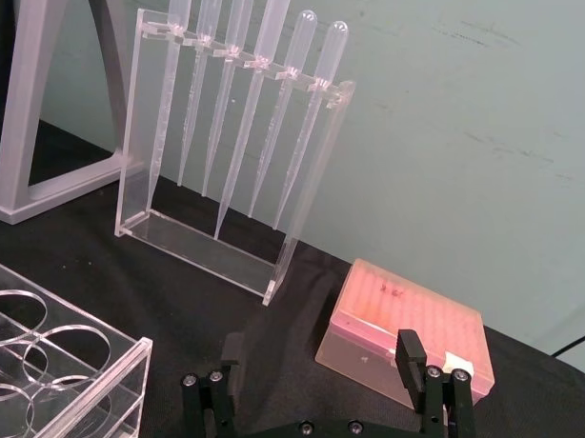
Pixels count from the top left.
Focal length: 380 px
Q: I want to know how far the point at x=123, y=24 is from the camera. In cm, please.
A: About 33.8 centimeters
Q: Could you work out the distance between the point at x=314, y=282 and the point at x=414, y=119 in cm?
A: About 38.4 centimeters
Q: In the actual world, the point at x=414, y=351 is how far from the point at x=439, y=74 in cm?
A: About 54.7 centimeters
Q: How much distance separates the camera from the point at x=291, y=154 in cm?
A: About 71.9 centimeters
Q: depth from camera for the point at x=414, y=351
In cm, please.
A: About 15.0 centimeters
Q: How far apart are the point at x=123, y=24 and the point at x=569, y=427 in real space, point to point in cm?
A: About 52.3 centimeters
